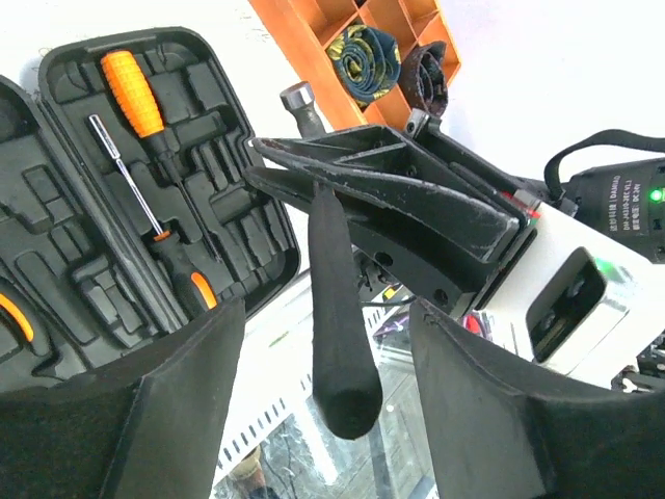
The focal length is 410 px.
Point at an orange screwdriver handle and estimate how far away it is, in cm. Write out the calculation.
Location: (126, 78)
Opposite edges: (116, 101), (149, 85)
Size in pixels = sqrt((149 - 116)**2 + (101 - 85)**2) = 37 px
Real size ~ 2.8 cm
Depth = focal length * real size / size in pixels = 410 * 2.8 / 37 = 31.0 cm
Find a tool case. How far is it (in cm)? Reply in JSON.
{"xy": [75, 226], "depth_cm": 30.3}
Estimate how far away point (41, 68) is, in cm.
26.6
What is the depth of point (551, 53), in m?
0.582
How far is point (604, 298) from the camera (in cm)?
14.3
